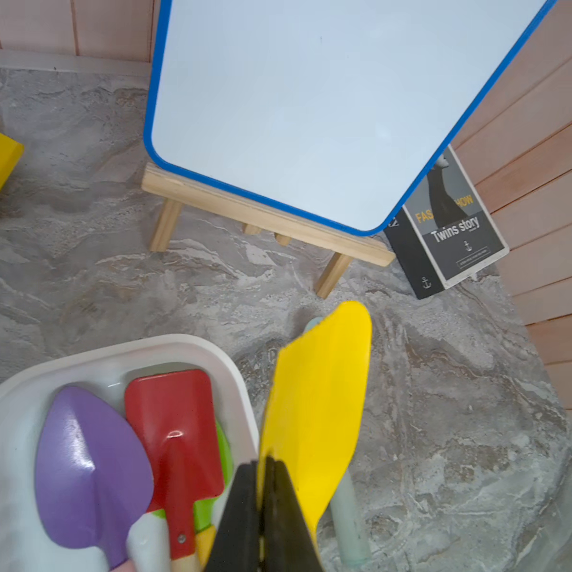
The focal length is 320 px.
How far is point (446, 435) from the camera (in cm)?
37.2
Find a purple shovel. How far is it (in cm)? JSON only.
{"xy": [92, 475], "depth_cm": 21.9}
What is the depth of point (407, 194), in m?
0.263
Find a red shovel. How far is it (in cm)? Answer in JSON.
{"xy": [168, 400], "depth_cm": 24.5}
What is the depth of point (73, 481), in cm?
21.4
